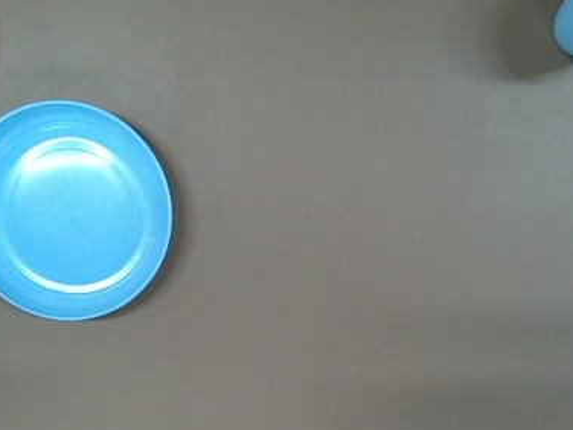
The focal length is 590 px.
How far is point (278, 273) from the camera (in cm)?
55.3
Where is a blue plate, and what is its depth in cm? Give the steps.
Position in the image: (64, 197)
Edge pixels: (64, 101), (64, 319)
Apparent size = 319 - 101 = 218 px
Physical size ≈ 19.7 cm
Depth = focal length * physical size / apparent size = 590 * 19.7 / 218 = 53.3 cm
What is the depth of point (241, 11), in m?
0.517
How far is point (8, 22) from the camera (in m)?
0.527
